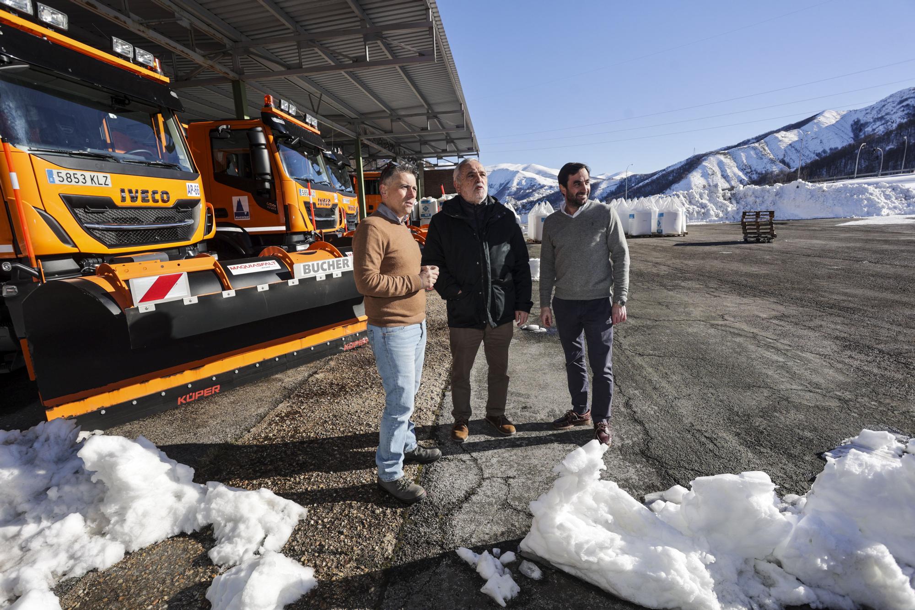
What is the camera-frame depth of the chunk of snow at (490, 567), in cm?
203.5
